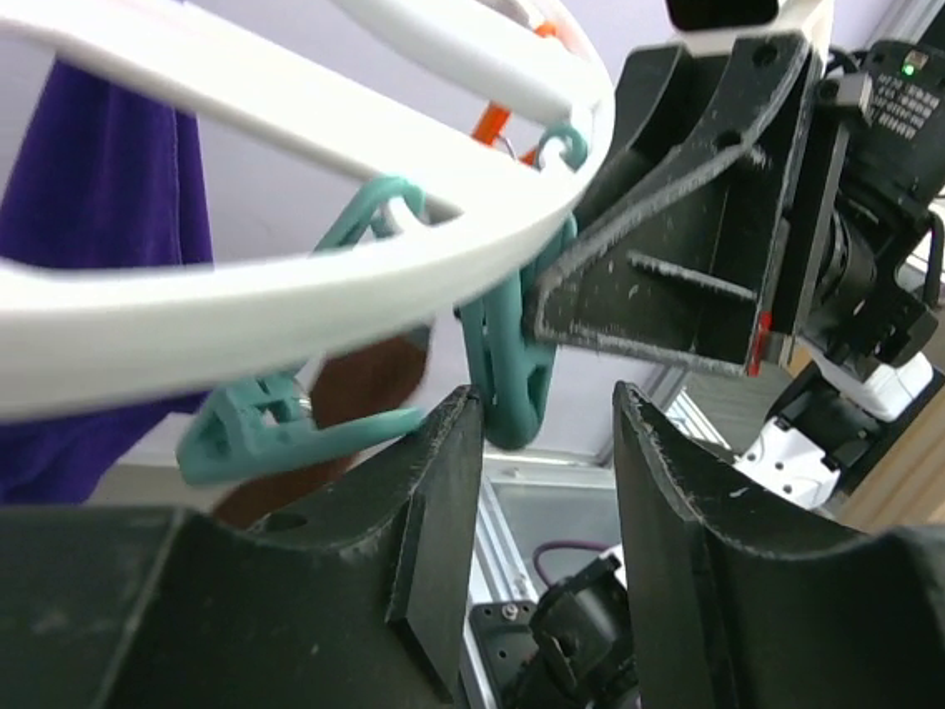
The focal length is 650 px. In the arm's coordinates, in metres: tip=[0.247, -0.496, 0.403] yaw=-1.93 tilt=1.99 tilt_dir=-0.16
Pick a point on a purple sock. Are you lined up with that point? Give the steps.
Purple sock: at (100, 230)
Spot straight below the gripper: (545, 395)
Error right in the picture ≈ -0.169 m
Error up in the picture ≈ 0.119 m
Picture right, in the arm's axes = (cos(yaw), sin(yaw)) = (cos(-1.93), sin(-1.93)) = (-0.352, -0.936)
Picture up, in the arm's axes = (-sin(yaw), cos(yaw)) = (0.936, -0.352)
Move = error right × picture right + error up × picture up = -0.169 × (-0.352, -0.936) + 0.119 × (0.936, -0.352) = (0.171, 0.116) m
Goal = tip + move = (0.247, -0.496) + (0.171, 0.116) = (0.418, -0.380) m
Length of the move = √(0.171² + 0.116²) = 0.207 m
Lined up (within 0.02 m)? 0.207 ≥ 0.02, so no
